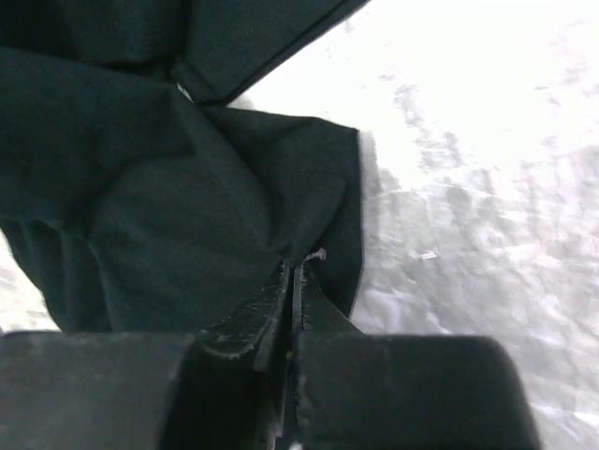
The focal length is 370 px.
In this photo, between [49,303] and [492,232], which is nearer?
[492,232]

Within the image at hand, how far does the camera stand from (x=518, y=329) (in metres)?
0.165

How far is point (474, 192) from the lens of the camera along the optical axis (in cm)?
15.4

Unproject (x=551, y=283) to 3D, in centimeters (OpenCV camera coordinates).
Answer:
(10.4, 2.6, 15.6)

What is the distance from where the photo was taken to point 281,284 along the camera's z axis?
114 millimetres

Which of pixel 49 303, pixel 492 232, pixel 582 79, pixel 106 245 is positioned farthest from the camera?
pixel 49 303

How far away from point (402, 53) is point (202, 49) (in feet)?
0.292

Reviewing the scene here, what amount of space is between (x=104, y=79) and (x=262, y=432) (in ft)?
0.493

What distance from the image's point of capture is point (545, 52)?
13.3 cm

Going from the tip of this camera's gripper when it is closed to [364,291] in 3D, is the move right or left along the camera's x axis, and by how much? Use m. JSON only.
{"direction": "right", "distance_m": 0.034}

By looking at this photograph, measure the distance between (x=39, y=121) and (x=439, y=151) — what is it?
0.537ft

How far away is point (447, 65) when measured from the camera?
0.467 ft

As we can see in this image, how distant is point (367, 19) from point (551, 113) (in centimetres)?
8.0

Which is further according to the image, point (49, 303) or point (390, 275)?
point (49, 303)

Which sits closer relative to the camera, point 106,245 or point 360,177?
point 360,177

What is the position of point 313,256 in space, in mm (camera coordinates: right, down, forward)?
(3, 15, 167)

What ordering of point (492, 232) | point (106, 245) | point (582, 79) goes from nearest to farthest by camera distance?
point (582, 79)
point (492, 232)
point (106, 245)

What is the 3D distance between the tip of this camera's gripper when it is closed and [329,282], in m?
0.031

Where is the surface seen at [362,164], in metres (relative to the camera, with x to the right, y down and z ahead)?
(0.025, -0.026, 0.163)

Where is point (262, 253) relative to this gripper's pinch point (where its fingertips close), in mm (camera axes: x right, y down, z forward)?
(-16, -4, 26)

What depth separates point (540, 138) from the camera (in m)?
0.141

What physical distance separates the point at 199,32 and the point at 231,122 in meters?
0.042

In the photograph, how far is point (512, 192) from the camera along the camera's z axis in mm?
150

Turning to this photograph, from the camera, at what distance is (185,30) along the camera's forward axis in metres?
0.168

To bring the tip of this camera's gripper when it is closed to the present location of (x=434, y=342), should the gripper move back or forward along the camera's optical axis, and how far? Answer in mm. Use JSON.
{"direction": "back", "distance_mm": 116}

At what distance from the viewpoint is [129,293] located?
0.187 meters

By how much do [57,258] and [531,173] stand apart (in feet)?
0.790
